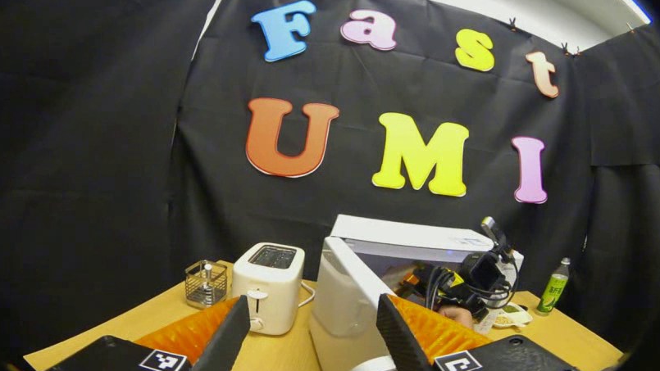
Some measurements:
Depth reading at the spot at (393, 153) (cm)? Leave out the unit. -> 84.0
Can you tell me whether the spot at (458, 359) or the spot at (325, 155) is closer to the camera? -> spot at (458, 359)
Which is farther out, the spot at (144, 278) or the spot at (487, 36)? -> spot at (487, 36)
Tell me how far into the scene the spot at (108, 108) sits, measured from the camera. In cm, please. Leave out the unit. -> 52.0
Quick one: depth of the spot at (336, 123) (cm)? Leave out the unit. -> 84.1
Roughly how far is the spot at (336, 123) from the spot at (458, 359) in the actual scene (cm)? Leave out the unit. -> 83.6
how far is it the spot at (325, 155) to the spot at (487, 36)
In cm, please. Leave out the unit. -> 93.1
